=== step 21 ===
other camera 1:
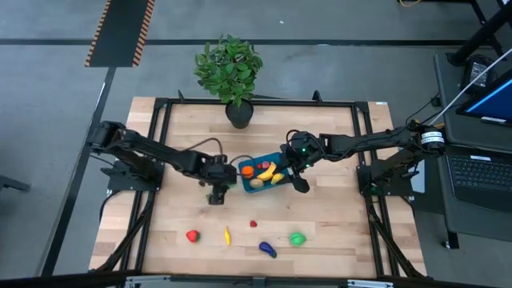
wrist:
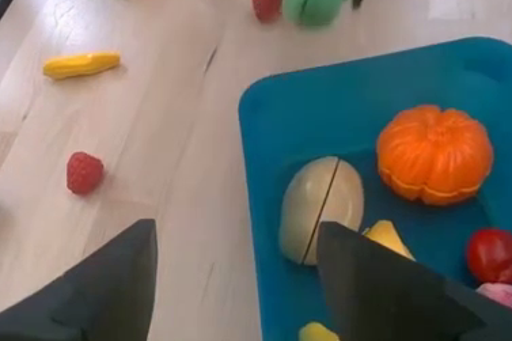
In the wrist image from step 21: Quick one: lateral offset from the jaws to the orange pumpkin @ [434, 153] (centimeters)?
10.3 to the right
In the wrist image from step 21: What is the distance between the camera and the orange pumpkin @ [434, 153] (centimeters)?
21.0
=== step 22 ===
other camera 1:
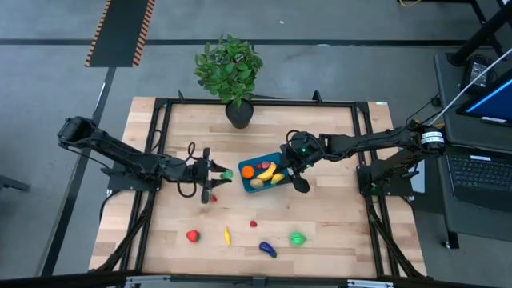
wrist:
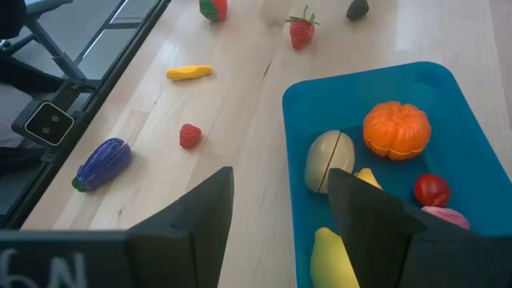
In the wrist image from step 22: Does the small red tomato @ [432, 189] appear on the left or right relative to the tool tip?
right
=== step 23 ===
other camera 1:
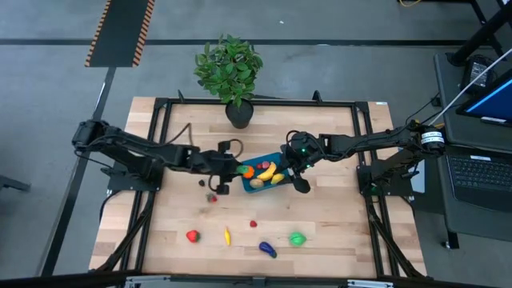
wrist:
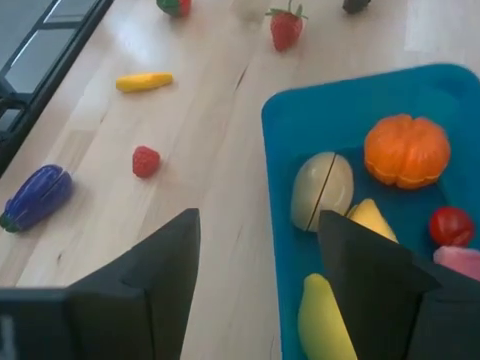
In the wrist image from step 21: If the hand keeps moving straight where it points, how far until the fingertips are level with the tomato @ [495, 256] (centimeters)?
8.1
